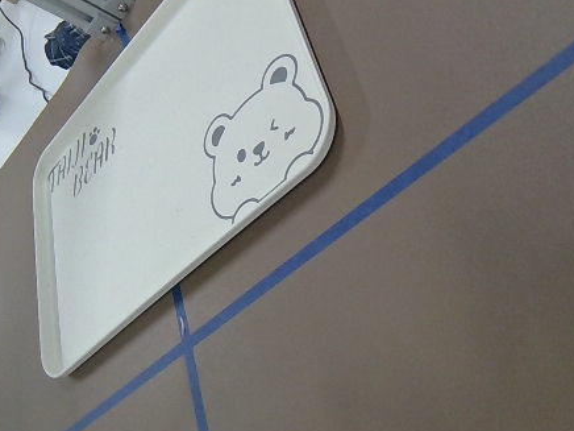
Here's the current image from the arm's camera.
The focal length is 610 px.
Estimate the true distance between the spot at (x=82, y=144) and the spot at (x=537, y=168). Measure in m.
0.489

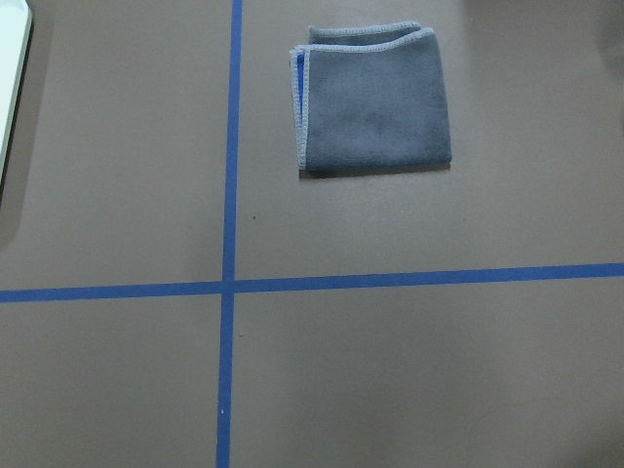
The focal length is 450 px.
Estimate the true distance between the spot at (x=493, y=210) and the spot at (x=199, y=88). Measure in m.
0.276

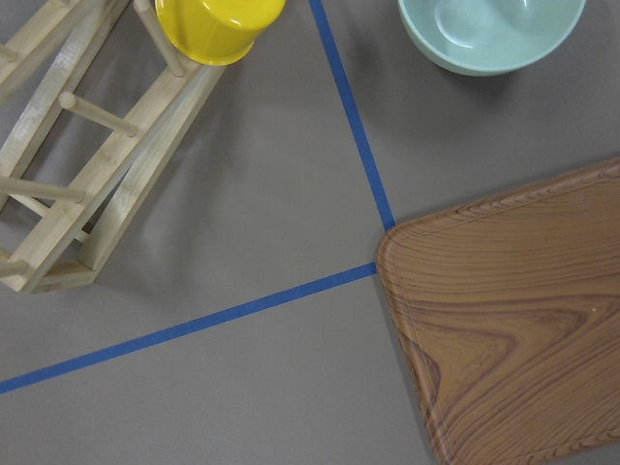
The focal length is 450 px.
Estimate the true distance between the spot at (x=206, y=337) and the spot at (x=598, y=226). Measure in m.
0.332

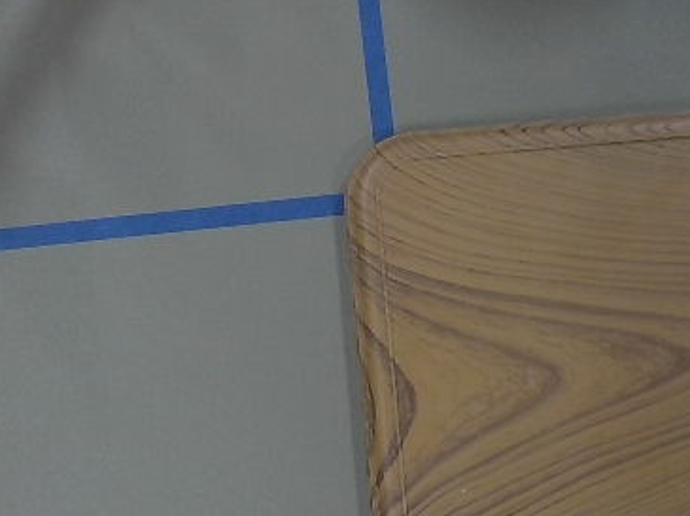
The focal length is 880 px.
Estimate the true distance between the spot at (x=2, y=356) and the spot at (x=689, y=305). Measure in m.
0.310

